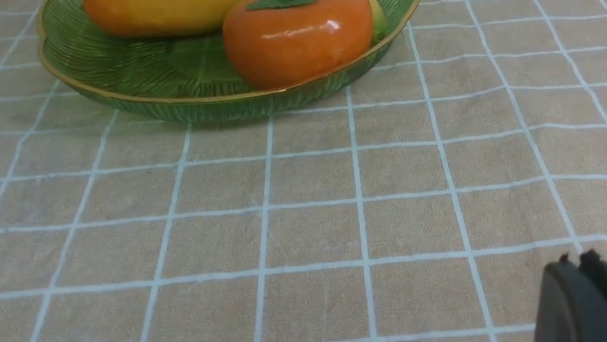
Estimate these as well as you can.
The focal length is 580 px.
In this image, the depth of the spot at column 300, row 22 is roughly 31.9 cm.
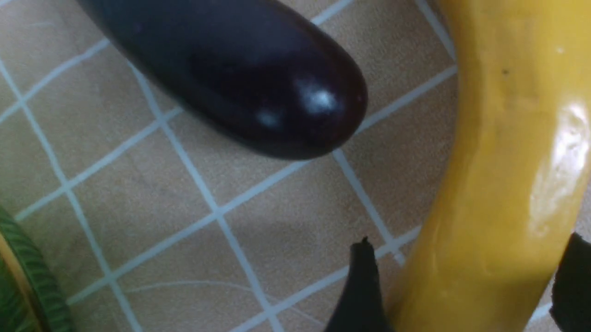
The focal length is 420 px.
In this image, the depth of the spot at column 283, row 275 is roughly 15.8 cm.
